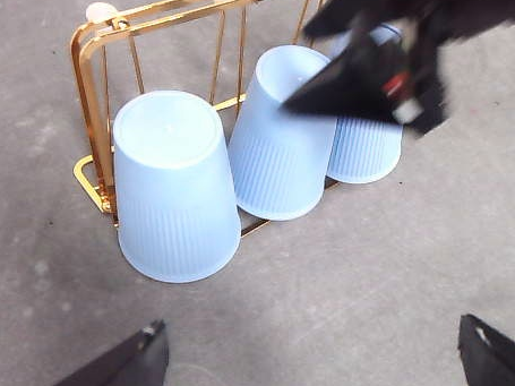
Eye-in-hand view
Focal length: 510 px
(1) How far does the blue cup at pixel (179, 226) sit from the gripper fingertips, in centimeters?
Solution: Something like 20.3 cm.
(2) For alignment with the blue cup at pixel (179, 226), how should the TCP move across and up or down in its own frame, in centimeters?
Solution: The gripper should go 8.2 cm left and 4.6 cm down.
